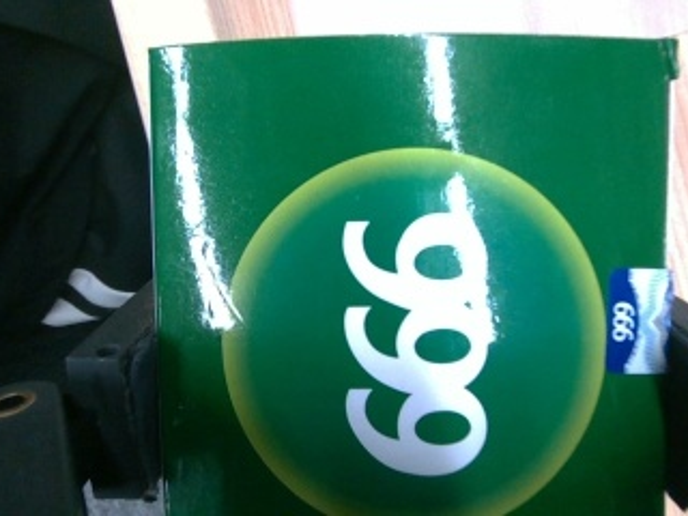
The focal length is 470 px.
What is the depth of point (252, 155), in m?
0.07
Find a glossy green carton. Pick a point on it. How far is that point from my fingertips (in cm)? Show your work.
Where the fingertips would meet: at (388, 284), depth ≈ 11.2 cm
Glossy green carton: at (411, 179), depth ≈ 6.6 cm
Ahead = object depth − fingertip depth = 6.6 − 11.2 = -4.6 cm
Right of the fingertips ≈ 0.0 cm
Down from the fingertips ≈ -1.8 cm
Total distance = √(ahead² + right² + down²) = √((-4.6)² + 0.0² + (-1.8)²) = 4.9 cm
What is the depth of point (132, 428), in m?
0.07
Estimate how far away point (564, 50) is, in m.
0.07
